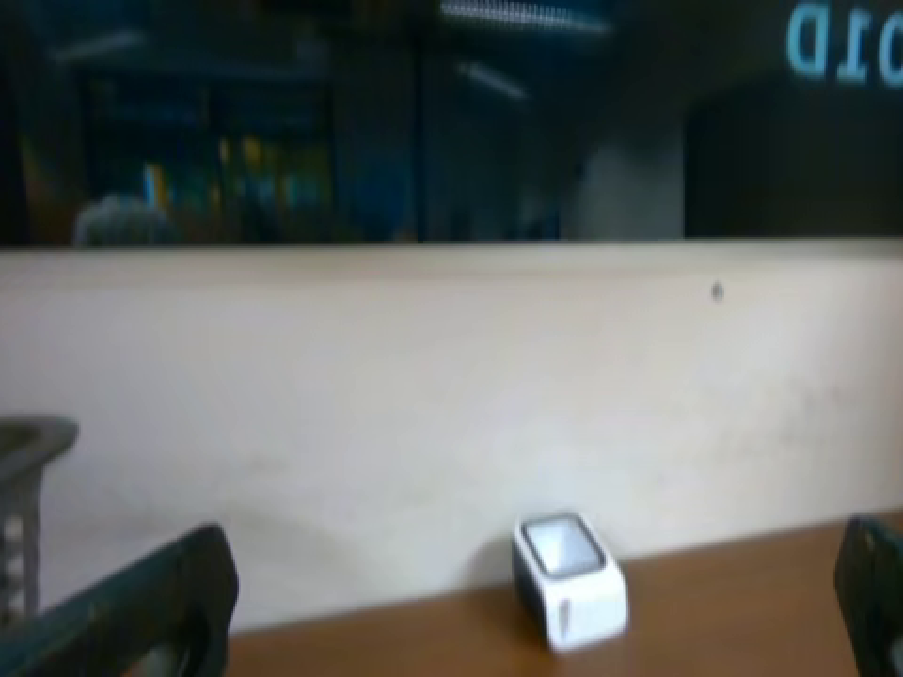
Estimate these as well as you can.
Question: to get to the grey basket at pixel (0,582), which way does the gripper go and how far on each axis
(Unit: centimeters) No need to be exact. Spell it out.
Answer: left by twenty-seven centimetres, down by seventeen centimetres and forward by fifteen centimetres

